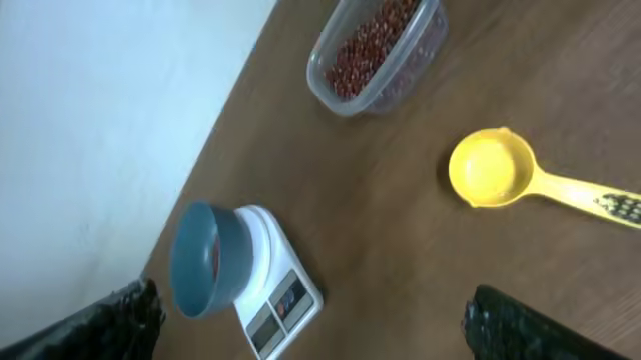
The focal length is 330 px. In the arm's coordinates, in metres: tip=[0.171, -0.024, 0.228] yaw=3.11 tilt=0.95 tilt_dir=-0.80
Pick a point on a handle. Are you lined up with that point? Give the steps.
Handle: at (613, 204)
Going straight down, the gripper lands at: (529, 259)
Gap right in the picture ≈ 0.056 m
Gap up in the picture ≈ 0.042 m
Picture right, in the arm's axes = (cos(yaw), sin(yaw)) = (cos(3.11), sin(3.11)) = (-1.000, 0.032)
Picture up, in the arm's axes = (-sin(yaw), cos(yaw)) = (-0.032, -1.000)
Move = gap right · picture right + gap up · picture up = 0.056 · (-1.000, 0.032) + 0.042 · (-0.032, -1.000) = (-0.057, -0.040) m
New position = tip + move = (0.171, -0.024) + (-0.057, -0.040) = (0.114, -0.064) m
Distance to move = √((-0.057)² + (-0.040)²) = 0.070 m
Lined up (within 0.02 m)? 0.070 ≥ 0.02, so no
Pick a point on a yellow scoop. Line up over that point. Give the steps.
Yellow scoop: at (497, 175)
Going straight down, the gripper lands at: (529, 259)
Gap right in the picture ≈ -0.017 m
Gap up in the picture ≈ 0.071 m
Picture right, in the arm's axes = (cos(yaw), sin(yaw)) = (cos(3.11), sin(3.11)) = (-1.000, 0.032)
Picture up, in the arm's axes = (-sin(yaw), cos(yaw)) = (-0.032, -1.000)
Move = gap right · picture right + gap up · picture up = -0.017 · (-1.000, 0.032) + 0.071 · (-0.032, -1.000) = (0.015, -0.072) m
New position = tip + move = (0.171, -0.024) + (0.015, -0.072) = (0.186, -0.096) m
Distance to move = √(0.015² + (-0.072)²) = 0.074 m
Lined up already (within 0.02 m)? 0.074 ≥ 0.02, so no
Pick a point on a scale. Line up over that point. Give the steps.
Scale: at (278, 301)
Going straight down, the gripper lands at: (529, 259)
Gap right in the picture ≈ -0.298 m
Gap up in the picture ≈ -0.070 m
Picture right, in the arm's axes = (cos(yaw), sin(yaw)) = (cos(3.11), sin(3.11)) = (-1.000, 0.032)
Picture up, in the arm's axes = (-sin(yaw), cos(yaw)) = (-0.032, -1.000)
Move = gap right · picture right + gap up · picture up = -0.298 · (-1.000, 0.032) + (-0.070) · (-0.032, -1.000) = (0.300, 0.060) m
New position = tip + move = (0.171, -0.024) + (0.300, 0.060) = (0.471, 0.036) m
Distance to move = √(0.300² + 0.060²) = 0.306 m
Lined up already (within 0.02 m)? 0.306 ≥ 0.02, so no
